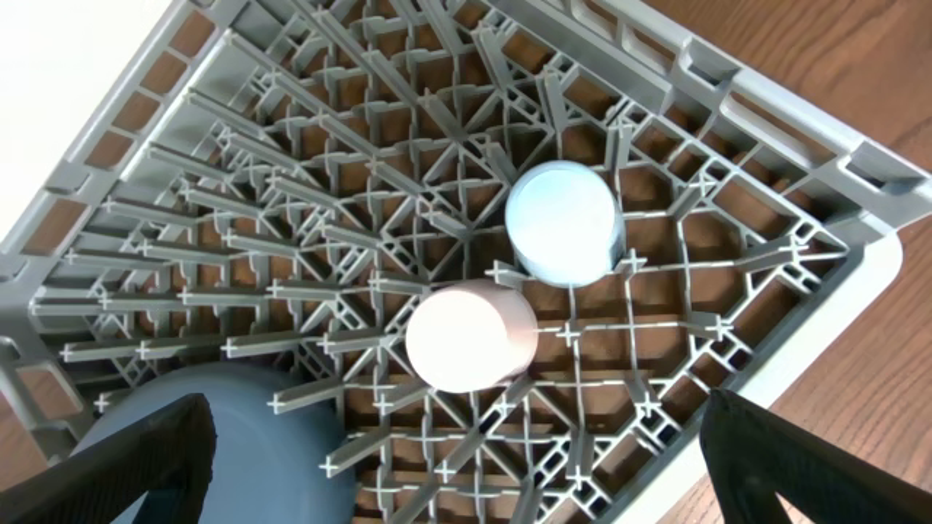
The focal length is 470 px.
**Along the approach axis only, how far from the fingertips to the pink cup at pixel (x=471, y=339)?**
Around 0.147 metres to go.

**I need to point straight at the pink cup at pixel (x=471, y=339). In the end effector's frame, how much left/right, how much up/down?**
Move the gripper 0.004 metres right and 0.077 metres down.

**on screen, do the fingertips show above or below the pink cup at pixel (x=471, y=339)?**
The fingertips appear below the pink cup at pixel (x=471, y=339) in the photo.

